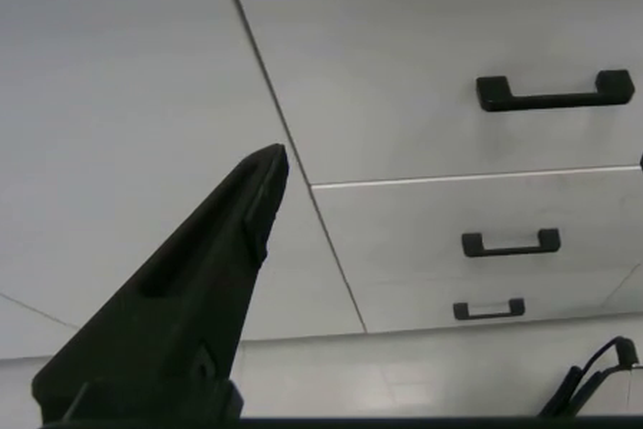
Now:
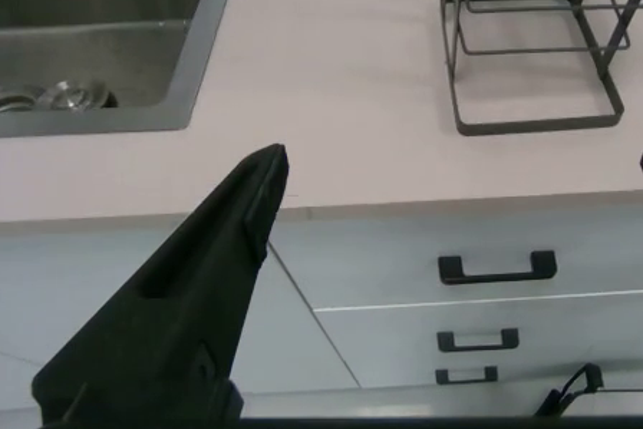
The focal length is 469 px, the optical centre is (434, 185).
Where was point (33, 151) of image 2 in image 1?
out of view
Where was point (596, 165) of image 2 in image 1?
out of view
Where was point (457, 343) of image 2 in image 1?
[483, 256]
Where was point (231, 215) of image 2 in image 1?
on the gripper
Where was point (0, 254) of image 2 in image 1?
out of view
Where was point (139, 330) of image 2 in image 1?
on the gripper
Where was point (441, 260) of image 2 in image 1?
[481, 84]
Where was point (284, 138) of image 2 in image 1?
out of view
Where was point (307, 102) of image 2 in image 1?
out of view
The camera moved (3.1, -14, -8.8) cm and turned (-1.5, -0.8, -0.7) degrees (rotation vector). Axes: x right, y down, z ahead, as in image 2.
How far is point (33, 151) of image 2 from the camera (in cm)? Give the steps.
In image 1: out of view, so can't triangulate
Depth by eye ≈ 32.2 cm
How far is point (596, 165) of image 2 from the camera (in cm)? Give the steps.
In image 1: out of view, so can't triangulate
Depth by eye ≈ 31.1 cm
